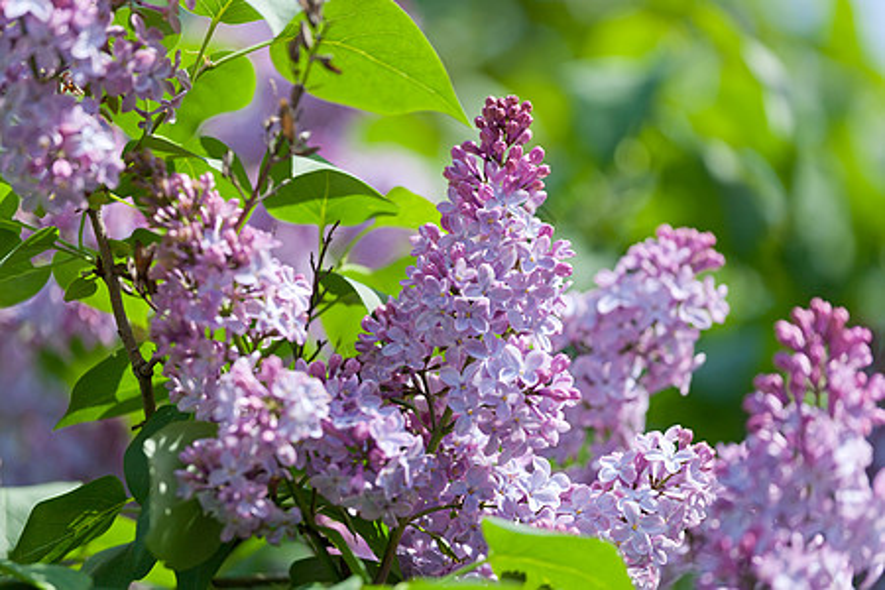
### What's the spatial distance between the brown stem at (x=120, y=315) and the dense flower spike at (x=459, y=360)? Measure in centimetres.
12.8 centimetres

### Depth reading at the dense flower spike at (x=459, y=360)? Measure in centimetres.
67.5 centimetres

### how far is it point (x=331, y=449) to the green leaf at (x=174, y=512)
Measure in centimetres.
5.6 centimetres

